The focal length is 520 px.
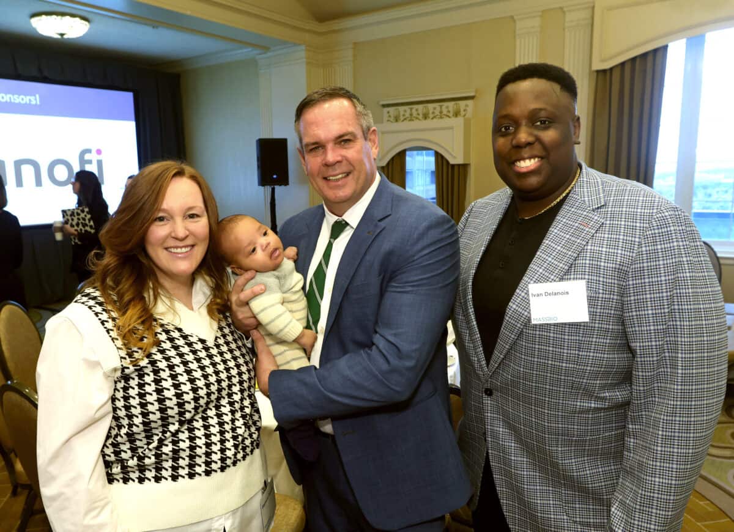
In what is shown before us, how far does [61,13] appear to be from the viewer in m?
5.86

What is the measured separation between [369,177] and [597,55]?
4.71 metres

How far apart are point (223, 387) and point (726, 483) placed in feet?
10.3

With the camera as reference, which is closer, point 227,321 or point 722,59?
point 227,321

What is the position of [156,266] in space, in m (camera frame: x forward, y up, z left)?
(1.36, 0.00, 0.55)

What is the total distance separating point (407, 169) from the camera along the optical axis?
21.8 feet

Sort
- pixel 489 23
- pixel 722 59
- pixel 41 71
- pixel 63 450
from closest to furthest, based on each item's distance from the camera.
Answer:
pixel 63 450 < pixel 722 59 < pixel 489 23 < pixel 41 71

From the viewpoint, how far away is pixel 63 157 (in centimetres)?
737

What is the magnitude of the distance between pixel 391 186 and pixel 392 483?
81 centimetres

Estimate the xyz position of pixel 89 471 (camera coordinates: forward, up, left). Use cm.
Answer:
(114, -45, 61)

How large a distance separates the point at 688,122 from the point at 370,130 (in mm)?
4955

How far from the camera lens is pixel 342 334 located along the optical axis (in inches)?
53.9

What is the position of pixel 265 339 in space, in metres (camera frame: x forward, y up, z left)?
(1.53, -0.22, 0.30)

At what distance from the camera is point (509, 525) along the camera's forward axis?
145 centimetres

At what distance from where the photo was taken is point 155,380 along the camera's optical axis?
1198 millimetres

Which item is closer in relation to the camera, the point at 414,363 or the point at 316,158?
the point at 414,363

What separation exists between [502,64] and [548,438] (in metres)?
5.40

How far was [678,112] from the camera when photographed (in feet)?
17.1

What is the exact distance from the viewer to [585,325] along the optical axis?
4.05 feet

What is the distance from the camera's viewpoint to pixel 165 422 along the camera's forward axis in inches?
47.8

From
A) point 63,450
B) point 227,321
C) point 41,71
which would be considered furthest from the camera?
point 41,71

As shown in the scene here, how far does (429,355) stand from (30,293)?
779 centimetres

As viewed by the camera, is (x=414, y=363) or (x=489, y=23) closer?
(x=414, y=363)
